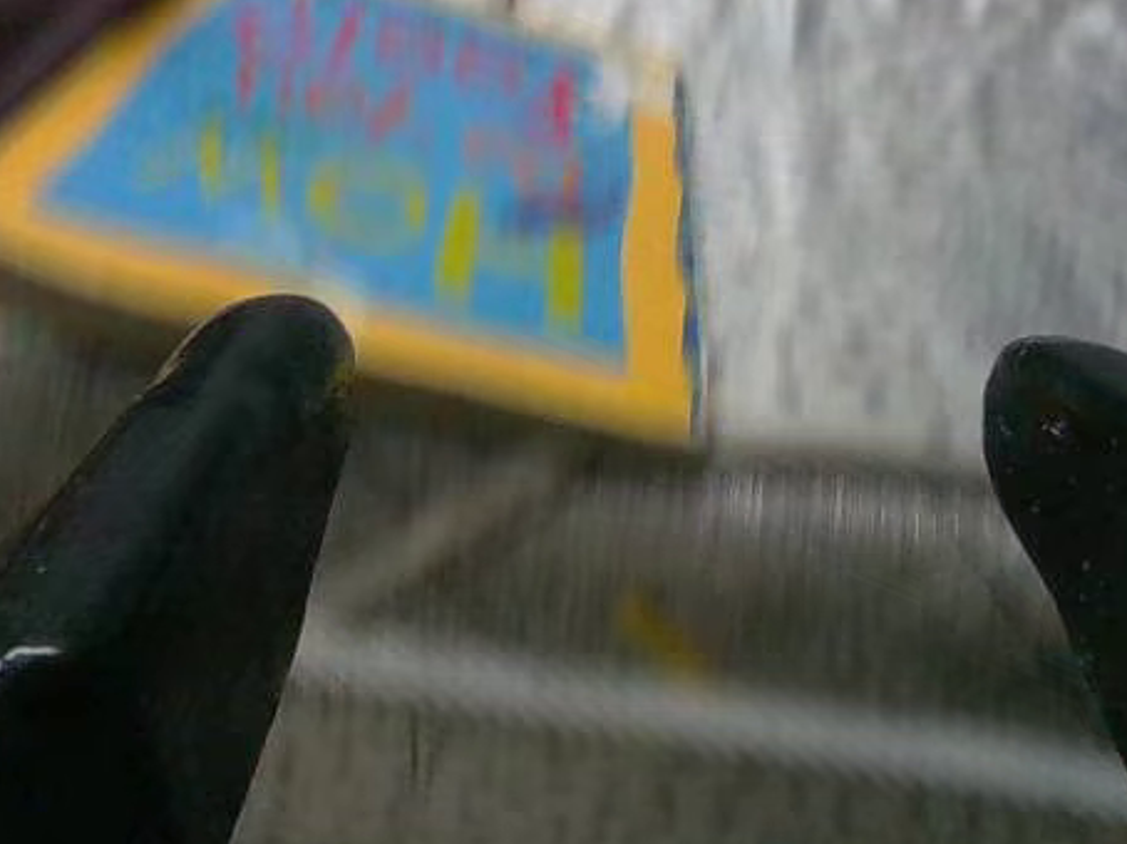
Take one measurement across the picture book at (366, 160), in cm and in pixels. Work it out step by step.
Real span ≈ 16.6 cm
Endpoints: (59, 82), (689, 242)
Span in pixels = √((689 - 59)² + (242 - 82)²) = 650 px
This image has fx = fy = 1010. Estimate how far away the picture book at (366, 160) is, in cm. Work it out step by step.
Distance from the camera = focal length × real span / span in pixels = 1010 × 16.6 / 650 = 25.8 cm
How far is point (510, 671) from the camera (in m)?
0.240
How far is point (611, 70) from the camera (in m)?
0.355
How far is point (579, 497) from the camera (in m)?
0.228
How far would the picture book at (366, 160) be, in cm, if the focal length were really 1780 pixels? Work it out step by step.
Distance from the camera = focal length × real span / span in pixels = 1780 × 16.6 / 650 = 45.5 cm
